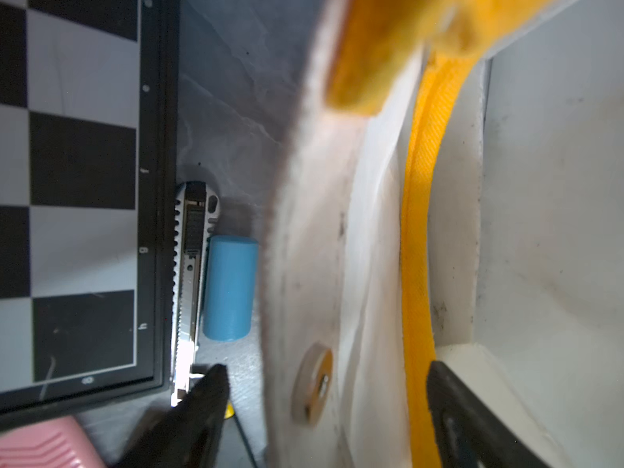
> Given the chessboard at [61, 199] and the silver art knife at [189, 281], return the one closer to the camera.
The chessboard
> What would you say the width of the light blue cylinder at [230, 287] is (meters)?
0.03 meters
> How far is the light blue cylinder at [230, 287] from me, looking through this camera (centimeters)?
16 centimeters
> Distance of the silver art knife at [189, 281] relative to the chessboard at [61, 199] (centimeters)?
7 centimeters
